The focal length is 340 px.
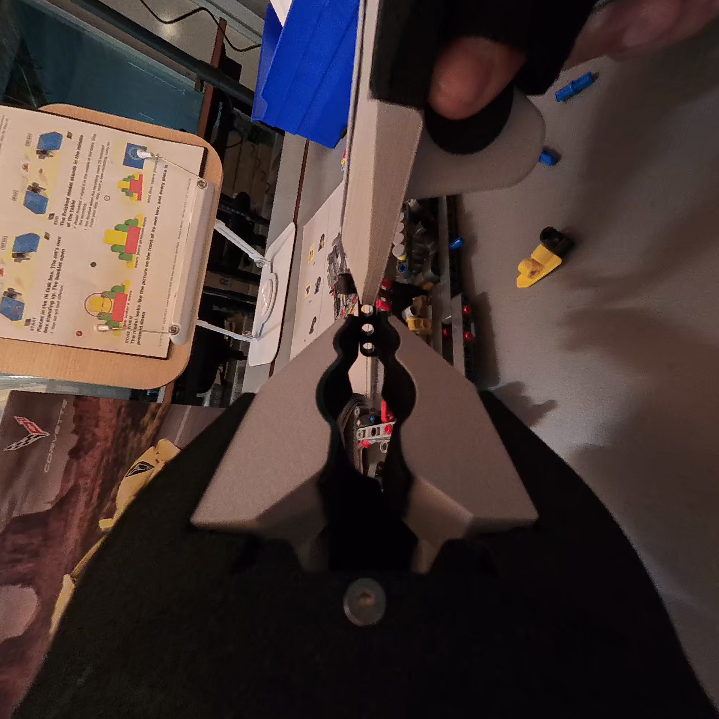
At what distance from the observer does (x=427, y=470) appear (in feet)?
0.239

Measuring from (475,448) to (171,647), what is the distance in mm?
63

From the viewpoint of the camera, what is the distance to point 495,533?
0.204 ft

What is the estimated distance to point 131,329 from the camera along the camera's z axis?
0.435m

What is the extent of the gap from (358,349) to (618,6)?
13.0 cm

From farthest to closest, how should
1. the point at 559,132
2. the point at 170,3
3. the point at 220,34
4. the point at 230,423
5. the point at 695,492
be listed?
1. the point at 170,3
2. the point at 220,34
3. the point at 559,132
4. the point at 695,492
5. the point at 230,423

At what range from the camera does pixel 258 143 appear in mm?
3599

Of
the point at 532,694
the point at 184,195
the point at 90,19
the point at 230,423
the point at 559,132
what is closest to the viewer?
the point at 532,694

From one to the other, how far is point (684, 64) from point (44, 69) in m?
5.011

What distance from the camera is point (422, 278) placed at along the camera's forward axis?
0.714ft

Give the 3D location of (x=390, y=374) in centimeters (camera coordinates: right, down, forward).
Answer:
(1.0, 0.5, 11.1)

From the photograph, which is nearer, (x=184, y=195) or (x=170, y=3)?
(x=184, y=195)

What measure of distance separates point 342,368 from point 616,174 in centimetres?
14.7

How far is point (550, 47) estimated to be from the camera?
0.285 feet

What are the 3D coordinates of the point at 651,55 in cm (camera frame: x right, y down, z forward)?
(12.2, -12.7, 14.1)

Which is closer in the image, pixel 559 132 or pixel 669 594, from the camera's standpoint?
pixel 669 594

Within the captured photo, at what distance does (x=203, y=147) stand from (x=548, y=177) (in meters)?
0.460

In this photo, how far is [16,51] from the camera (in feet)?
10.340

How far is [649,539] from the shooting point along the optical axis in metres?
0.115

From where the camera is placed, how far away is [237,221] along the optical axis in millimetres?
2225

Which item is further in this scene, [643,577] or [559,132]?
[559,132]

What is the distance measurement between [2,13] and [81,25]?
1.774 feet

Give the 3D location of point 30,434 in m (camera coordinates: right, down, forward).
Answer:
(-0.319, 0.073, 0.346)
